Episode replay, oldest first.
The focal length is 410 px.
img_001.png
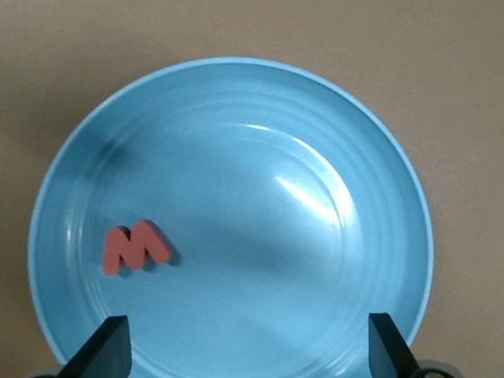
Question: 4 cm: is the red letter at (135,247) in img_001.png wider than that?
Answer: no

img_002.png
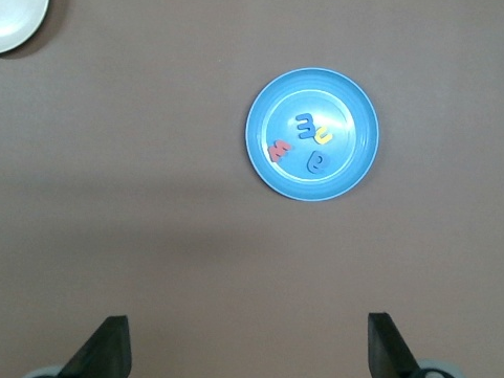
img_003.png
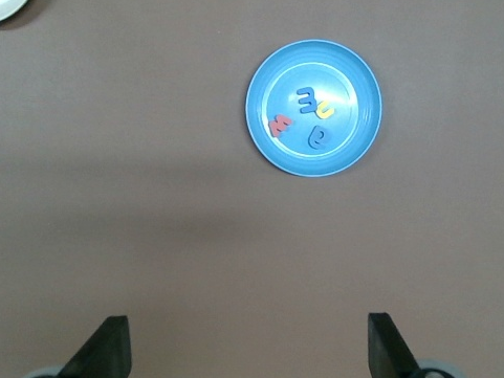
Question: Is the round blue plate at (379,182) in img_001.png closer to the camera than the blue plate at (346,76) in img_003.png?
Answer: yes

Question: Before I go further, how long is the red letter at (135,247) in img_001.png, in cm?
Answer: 3.2 cm

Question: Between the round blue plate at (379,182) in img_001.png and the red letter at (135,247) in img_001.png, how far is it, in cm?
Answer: 13.1 cm

